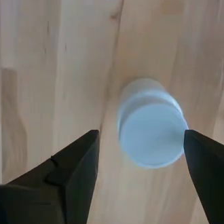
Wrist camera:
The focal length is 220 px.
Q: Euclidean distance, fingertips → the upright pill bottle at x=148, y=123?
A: That's about 1.2 centimeters.
